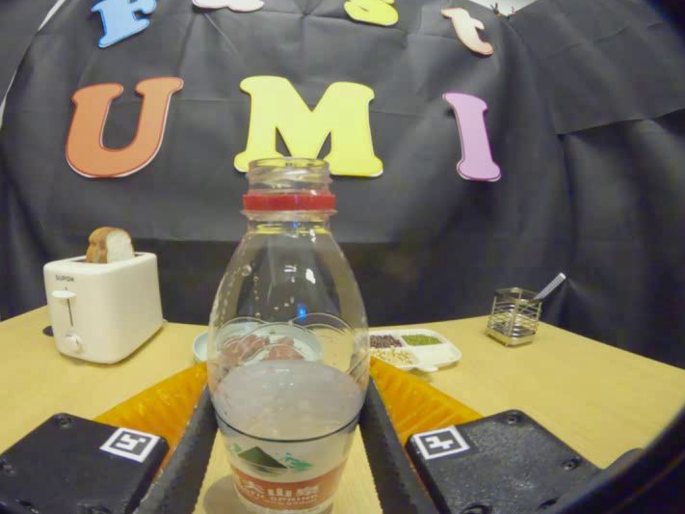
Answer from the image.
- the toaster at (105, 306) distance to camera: 322 millimeters.
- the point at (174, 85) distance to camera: 575 millimeters.
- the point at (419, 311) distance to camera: 762 millimeters.
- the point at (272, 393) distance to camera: 85 millimeters.
